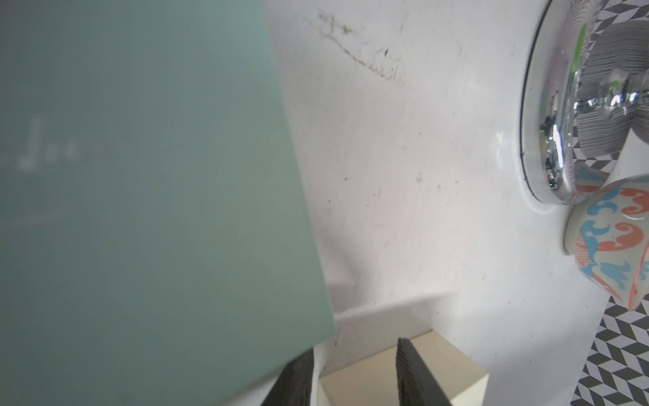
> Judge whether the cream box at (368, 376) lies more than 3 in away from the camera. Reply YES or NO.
YES.
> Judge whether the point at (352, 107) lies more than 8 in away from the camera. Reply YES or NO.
NO.
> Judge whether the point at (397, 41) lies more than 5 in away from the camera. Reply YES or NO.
NO.
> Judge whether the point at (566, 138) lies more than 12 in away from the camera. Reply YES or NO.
NO.
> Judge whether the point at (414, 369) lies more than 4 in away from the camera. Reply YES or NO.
NO.
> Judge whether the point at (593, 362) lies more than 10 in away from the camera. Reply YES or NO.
YES.
